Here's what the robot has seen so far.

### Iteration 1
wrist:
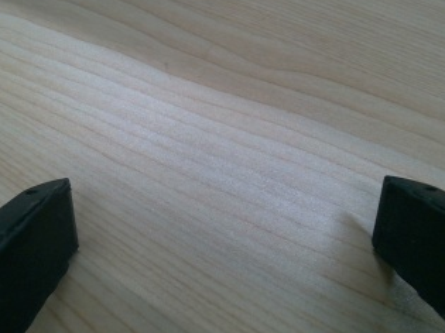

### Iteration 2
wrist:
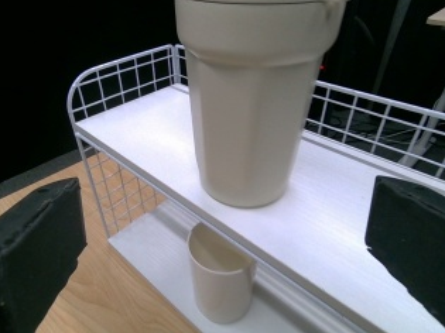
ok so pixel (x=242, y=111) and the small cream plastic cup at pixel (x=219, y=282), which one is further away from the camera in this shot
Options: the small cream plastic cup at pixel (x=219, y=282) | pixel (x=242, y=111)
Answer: the small cream plastic cup at pixel (x=219, y=282)
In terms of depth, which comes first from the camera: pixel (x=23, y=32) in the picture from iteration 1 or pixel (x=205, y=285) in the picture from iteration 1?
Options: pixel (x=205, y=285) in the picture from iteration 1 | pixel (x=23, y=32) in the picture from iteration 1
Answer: pixel (x=205, y=285) in the picture from iteration 1
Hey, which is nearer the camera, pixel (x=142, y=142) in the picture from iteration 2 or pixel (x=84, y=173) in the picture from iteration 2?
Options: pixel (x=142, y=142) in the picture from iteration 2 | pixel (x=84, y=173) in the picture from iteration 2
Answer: pixel (x=142, y=142) in the picture from iteration 2
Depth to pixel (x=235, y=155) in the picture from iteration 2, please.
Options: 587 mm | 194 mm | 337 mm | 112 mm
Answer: 194 mm
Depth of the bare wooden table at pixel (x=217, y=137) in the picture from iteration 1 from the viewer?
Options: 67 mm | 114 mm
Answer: 114 mm
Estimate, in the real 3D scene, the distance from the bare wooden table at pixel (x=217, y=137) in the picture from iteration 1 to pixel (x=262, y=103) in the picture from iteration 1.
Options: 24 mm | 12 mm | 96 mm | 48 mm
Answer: 24 mm
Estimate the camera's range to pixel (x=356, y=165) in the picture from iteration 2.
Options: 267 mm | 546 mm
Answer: 267 mm
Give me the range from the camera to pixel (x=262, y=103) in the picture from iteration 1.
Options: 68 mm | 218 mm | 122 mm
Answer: 122 mm
